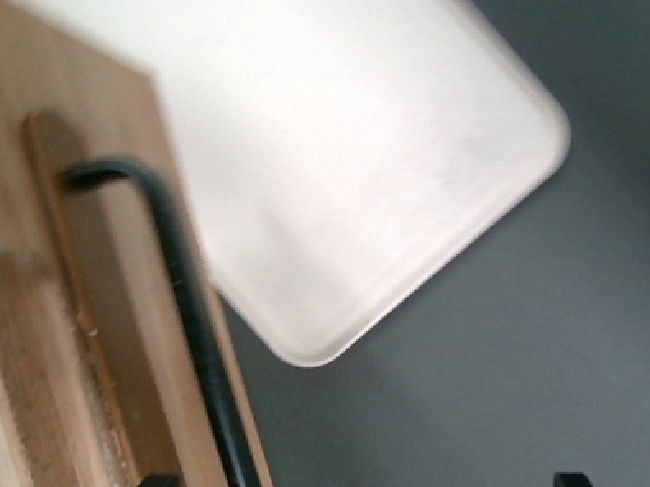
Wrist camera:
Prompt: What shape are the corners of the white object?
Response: Rounded.

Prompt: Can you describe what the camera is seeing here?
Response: A wooden piece with a dark, bar-shaped handle fills the left side of the view. Next to it, a white, flat, tray-like object with rounded corners lies on a plain dark grey surface. The picture is slightly blurry, and small black tips show at the bottom edge.

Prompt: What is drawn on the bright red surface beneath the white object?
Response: The surface is dark grey, not red, and looks plain.

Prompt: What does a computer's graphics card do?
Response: It produces the images that are shown on the screen.

Prompt: Please give distance of the spot at (414, 432) from the black handle at (204, 368).
Response: Measured in 3D, the distance from the spot at (414, 432) to the black handle at (204, 368) is 32.6 cm.

